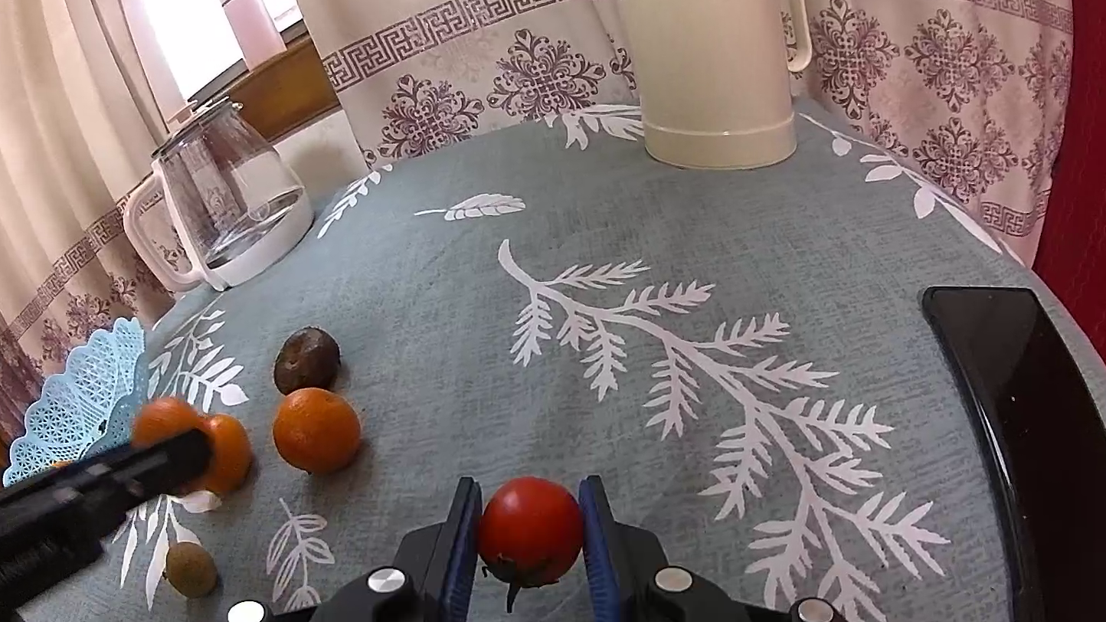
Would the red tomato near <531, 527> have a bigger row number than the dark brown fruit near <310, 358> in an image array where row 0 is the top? Yes
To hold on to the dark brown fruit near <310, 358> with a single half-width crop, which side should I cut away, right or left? Right
